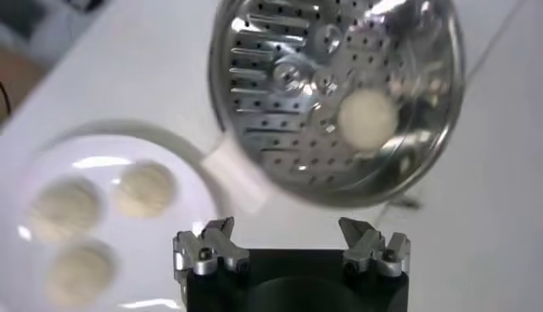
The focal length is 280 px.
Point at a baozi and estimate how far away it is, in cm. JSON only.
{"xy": [366, 117], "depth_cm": 34.4}
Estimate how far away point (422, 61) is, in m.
0.387
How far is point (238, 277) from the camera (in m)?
0.143
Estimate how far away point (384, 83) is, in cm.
38.2
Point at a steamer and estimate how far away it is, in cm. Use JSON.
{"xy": [280, 102], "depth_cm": 34.8}
